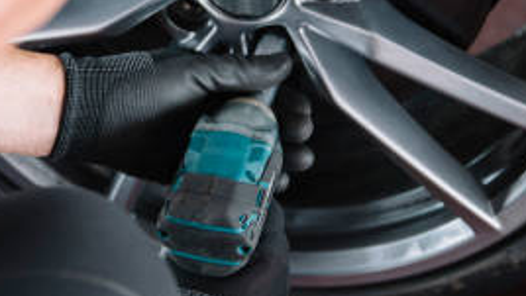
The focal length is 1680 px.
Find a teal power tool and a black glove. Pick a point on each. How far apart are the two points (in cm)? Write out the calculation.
Teal power tool: at (232, 226), depth ≈ 103.3 cm
Black glove: at (167, 106), depth ≈ 109.0 cm
Gap across the image ≈ 8.4 cm
Depth gap = 109.0 − 103.3 = 5.7 cm
Distance = √(gap across the image² + depth gap²) = √(8.4² + 5.7²) = 10.2 cm
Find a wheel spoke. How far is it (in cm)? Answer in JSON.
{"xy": [395, 128], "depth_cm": 112.9}
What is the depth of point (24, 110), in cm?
106.4
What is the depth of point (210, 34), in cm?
114.6
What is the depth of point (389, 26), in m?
1.120
